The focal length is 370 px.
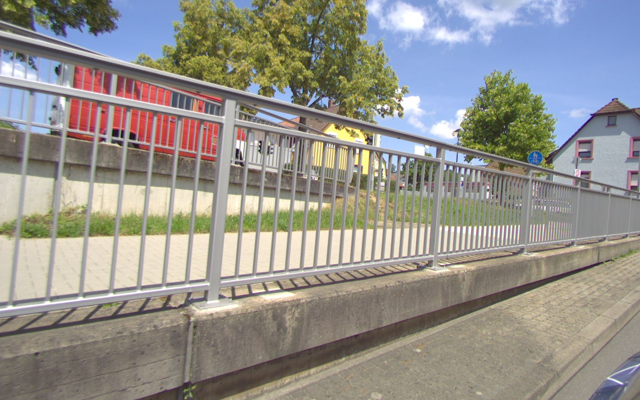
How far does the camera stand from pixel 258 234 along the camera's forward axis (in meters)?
6.10

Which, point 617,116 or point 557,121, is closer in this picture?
point 557,121

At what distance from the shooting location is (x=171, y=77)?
2035mm

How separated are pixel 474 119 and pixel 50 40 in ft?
76.7

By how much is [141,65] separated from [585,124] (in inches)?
1613

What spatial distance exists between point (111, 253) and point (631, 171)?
3966cm

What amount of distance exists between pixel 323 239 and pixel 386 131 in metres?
3.10

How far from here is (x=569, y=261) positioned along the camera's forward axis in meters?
6.16

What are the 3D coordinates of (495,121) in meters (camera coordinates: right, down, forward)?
(10.29, -4.46, 21.43)

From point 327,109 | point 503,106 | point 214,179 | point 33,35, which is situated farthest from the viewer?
point 503,106

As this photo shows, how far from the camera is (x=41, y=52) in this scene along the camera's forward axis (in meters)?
1.67

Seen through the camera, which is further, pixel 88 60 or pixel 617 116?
pixel 617 116

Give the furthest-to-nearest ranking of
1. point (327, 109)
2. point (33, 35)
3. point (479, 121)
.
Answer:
1. point (479, 121)
2. point (327, 109)
3. point (33, 35)

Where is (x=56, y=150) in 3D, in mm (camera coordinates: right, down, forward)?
(-3590, -646, 5036)

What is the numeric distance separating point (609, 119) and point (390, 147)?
3902cm

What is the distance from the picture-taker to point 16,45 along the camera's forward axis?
1605mm

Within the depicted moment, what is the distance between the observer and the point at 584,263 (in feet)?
22.1

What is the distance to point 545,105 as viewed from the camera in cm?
2068

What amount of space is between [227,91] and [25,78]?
0.97 m

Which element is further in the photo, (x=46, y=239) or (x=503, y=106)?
(x=503, y=106)

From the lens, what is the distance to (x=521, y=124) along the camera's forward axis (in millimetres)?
19810

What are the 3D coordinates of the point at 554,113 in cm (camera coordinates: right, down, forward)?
(1341, -472, 2083)

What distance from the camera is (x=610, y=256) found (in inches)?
313
